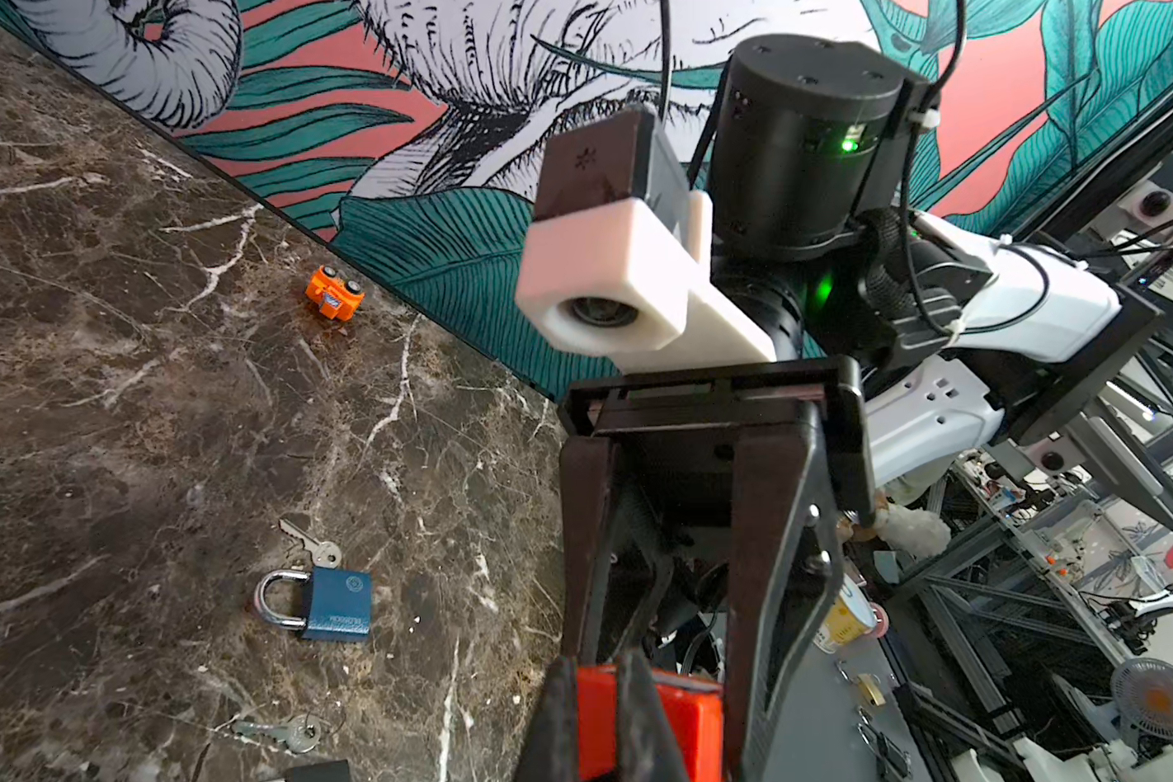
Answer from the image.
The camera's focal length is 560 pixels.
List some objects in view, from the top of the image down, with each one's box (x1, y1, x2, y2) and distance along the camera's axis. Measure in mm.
1. orange toy car: [305, 265, 365, 321], 483 mm
2. blue padlock: [253, 568, 372, 642], 317 mm
3. key: [231, 714, 322, 755], 274 mm

